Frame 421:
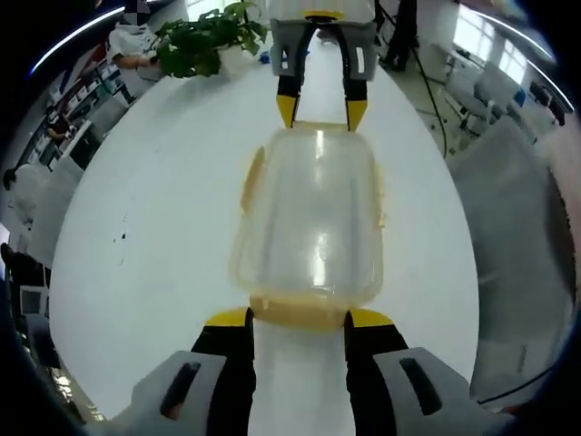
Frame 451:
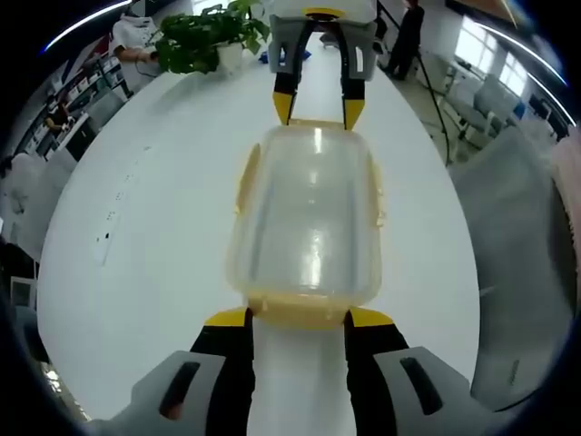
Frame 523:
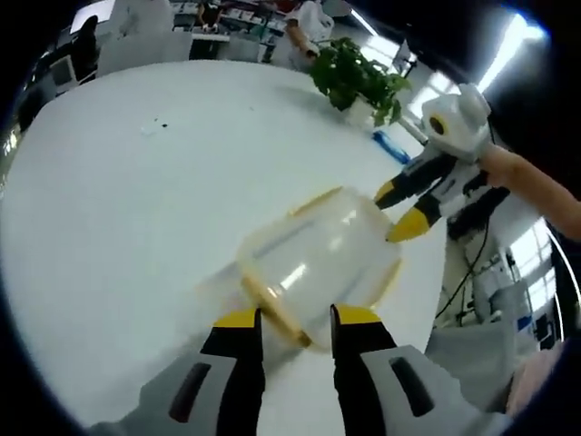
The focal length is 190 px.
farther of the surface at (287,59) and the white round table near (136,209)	the surface at (287,59)
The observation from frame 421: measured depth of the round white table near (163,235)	24.2 centimeters
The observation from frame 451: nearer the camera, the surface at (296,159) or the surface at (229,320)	the surface at (229,320)
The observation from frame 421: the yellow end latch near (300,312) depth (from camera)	11.2 centimeters
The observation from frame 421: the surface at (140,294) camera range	20.0 centimeters
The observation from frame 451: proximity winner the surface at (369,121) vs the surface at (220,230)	the surface at (220,230)
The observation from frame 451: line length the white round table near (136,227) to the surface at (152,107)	50.2 centimeters
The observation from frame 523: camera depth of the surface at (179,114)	29.0 centimeters
